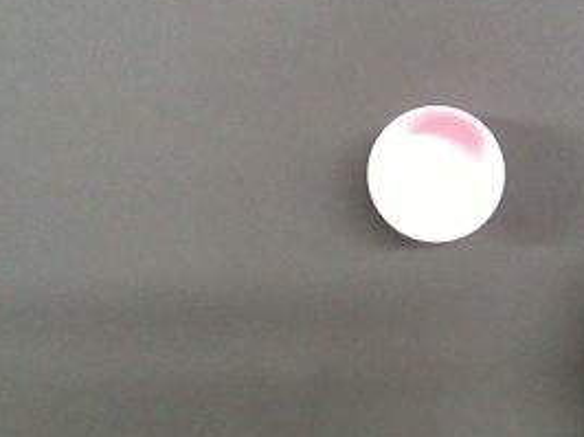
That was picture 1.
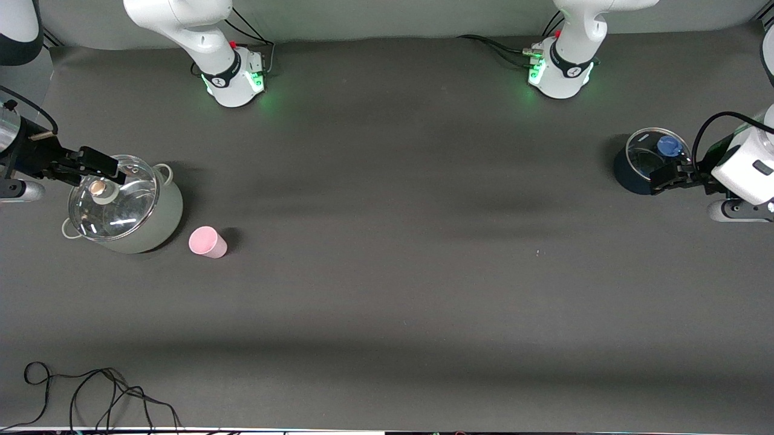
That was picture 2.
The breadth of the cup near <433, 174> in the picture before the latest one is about 80 millimetres.
